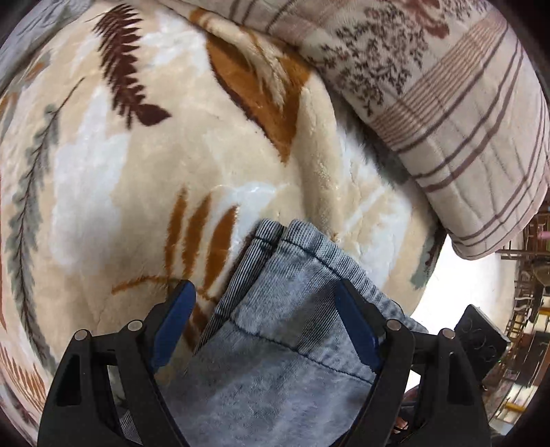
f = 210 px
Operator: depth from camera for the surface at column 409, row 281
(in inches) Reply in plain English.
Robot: Close to 6.2in.
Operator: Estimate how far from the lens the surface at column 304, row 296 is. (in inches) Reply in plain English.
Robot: It's roughly 4.5in from the lens.
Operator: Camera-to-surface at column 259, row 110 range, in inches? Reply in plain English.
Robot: Approximately 5.0in.
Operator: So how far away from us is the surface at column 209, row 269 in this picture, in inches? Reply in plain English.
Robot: About 4.8in.
